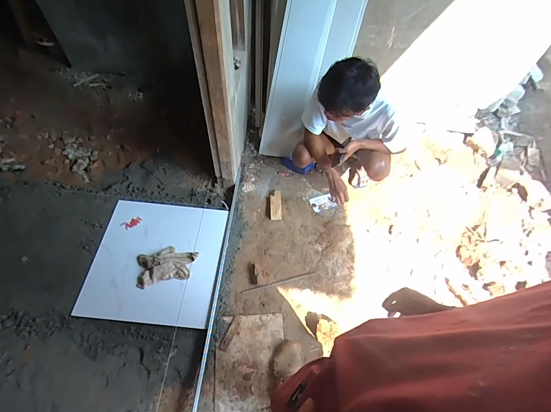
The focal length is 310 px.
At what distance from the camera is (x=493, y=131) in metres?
2.048

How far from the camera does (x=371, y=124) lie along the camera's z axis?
54.37 inches

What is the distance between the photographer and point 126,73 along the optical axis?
216.7 centimetres

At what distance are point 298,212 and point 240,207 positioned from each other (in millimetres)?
317

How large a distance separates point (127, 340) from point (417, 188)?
65.40 inches

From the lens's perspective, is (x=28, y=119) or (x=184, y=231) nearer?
(x=184, y=231)

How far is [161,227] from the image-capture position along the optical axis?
154.9cm

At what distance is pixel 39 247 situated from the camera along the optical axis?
142.6 cm

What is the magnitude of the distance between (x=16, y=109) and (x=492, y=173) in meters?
2.973

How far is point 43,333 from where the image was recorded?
1.305 metres

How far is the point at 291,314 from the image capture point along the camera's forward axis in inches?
56.13

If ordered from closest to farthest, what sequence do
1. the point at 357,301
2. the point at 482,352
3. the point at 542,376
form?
1. the point at 542,376
2. the point at 482,352
3. the point at 357,301

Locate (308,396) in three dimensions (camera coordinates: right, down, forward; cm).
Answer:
(4.8, 28.4, 46.7)

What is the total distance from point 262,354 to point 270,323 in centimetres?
12.8

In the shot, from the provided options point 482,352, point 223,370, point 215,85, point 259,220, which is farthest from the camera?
point 259,220

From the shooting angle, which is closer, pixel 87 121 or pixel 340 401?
pixel 340 401

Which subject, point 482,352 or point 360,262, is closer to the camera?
point 482,352

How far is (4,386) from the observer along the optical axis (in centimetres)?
120.2

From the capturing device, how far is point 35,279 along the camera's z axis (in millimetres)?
1363

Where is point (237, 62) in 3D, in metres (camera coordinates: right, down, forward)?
(-0.184, -0.698, 1.532)

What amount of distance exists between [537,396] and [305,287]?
1312mm

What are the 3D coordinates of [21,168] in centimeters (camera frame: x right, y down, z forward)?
(-140.1, -20.4, 173.7)

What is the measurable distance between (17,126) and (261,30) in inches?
61.41
